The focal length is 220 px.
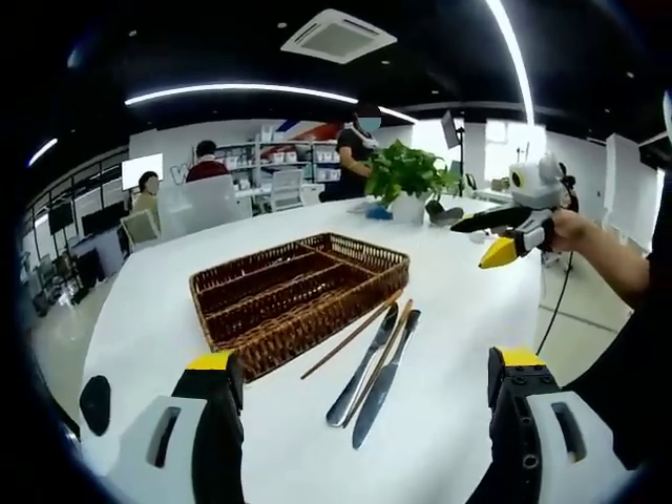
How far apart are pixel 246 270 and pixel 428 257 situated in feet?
1.36

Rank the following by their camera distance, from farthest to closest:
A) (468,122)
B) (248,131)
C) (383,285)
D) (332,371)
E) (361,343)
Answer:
(468,122) > (248,131) > (383,285) > (361,343) > (332,371)

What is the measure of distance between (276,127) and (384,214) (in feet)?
14.59

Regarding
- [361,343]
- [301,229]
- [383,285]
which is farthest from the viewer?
[301,229]

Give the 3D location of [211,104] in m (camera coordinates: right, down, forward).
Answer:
(-2.698, -2.850, 2.685)

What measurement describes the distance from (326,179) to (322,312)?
15.309 ft

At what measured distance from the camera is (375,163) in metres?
0.76

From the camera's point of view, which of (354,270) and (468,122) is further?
(468,122)

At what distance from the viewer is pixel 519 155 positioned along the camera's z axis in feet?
7.09

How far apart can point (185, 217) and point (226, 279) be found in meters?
0.80

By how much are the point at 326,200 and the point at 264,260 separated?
1.45 metres

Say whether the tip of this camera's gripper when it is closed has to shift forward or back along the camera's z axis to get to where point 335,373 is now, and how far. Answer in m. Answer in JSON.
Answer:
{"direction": "forward", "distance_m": 0.100}

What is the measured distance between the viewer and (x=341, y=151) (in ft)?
5.03

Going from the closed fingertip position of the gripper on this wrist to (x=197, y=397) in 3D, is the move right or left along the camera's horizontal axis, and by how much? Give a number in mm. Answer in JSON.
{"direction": "left", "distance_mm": 58}

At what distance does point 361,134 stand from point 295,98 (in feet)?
10.67

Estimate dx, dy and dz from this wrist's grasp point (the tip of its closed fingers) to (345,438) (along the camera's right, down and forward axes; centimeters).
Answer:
(-0.7, 10.9, 2.5)

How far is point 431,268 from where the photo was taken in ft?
1.55

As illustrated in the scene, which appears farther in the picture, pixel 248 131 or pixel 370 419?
pixel 248 131

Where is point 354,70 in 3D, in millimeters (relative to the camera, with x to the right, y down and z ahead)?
(-46, -2959, 2577)

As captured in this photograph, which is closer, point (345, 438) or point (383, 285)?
point (345, 438)

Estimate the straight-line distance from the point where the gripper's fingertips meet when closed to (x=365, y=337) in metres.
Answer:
0.17

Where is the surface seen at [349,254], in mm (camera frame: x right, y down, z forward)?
(-18, -9, 511)

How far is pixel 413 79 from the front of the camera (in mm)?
2837

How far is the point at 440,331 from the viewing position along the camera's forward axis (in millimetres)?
283

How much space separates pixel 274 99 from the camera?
332.7cm

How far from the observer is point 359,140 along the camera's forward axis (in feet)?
4.97

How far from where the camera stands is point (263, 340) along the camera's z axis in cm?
20.4
